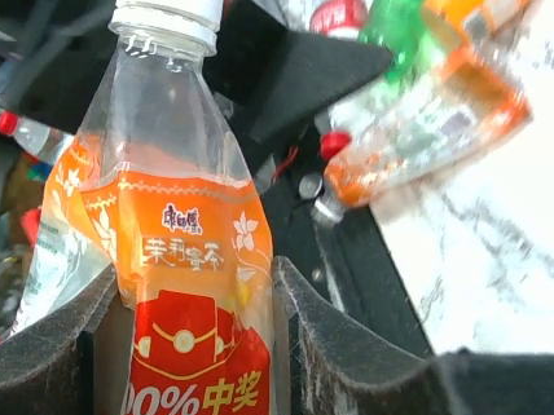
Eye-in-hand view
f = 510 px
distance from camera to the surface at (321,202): 0.504 meters
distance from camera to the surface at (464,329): 0.421 meters
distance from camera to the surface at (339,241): 0.526 meters
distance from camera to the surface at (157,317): 0.110 meters
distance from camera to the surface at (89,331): 0.087 meters
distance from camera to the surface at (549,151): 0.423 meters
